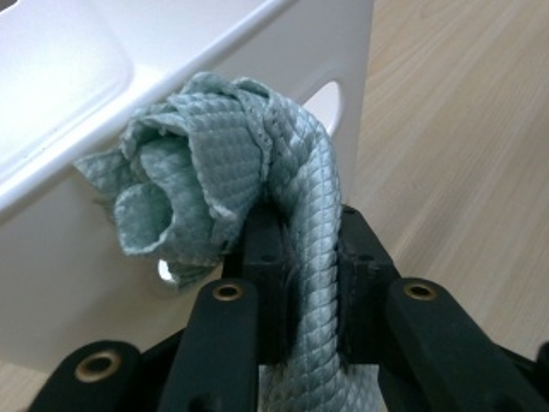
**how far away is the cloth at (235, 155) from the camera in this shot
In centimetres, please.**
Estimated at 8.9 centimetres.

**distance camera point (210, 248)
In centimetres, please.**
9.1 centimetres.

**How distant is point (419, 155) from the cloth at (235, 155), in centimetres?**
approx 18.6 centimetres

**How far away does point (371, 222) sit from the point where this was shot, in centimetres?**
It's about 21.8 centimetres away.

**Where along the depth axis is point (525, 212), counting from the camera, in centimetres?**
It's 20.9 centimetres away.

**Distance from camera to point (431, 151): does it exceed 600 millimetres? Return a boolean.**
False

